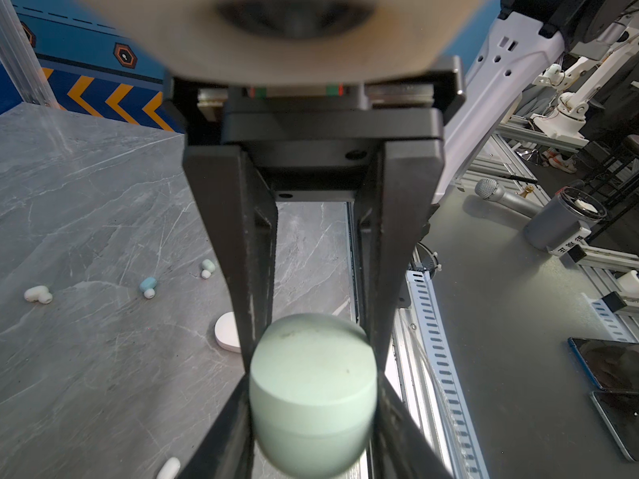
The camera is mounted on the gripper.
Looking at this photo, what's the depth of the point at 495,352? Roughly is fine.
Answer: Maybe 17 in.
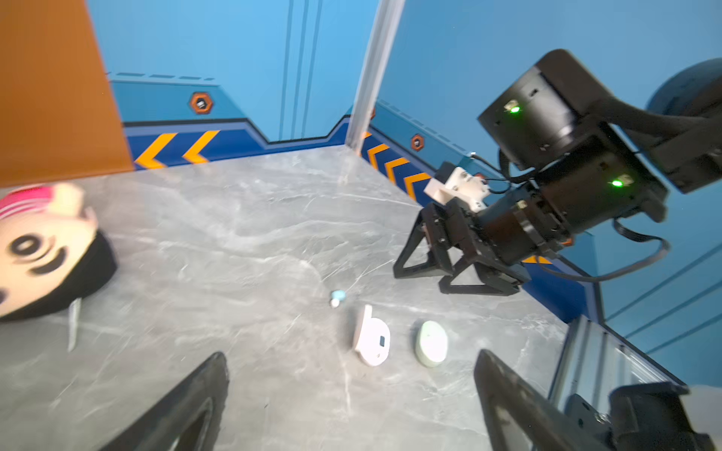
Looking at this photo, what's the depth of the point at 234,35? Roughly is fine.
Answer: Maybe 19 in.
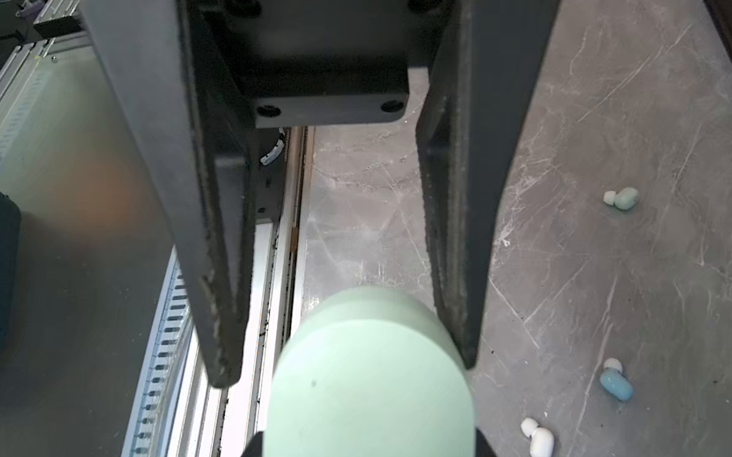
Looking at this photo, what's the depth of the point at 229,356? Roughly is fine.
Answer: Maybe 4 in.
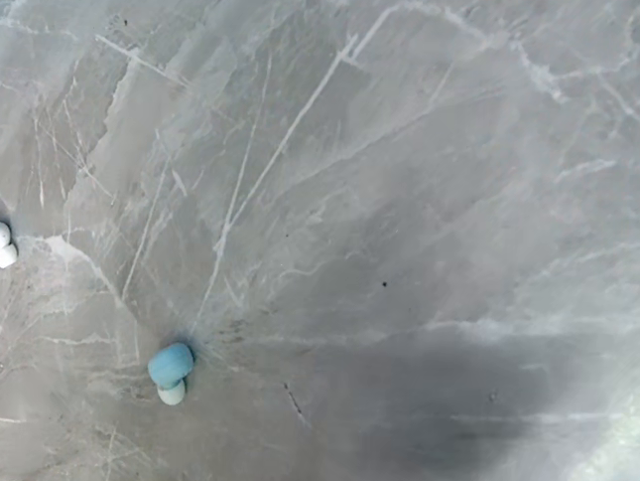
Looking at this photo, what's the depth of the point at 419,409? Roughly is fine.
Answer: Maybe 10 in.
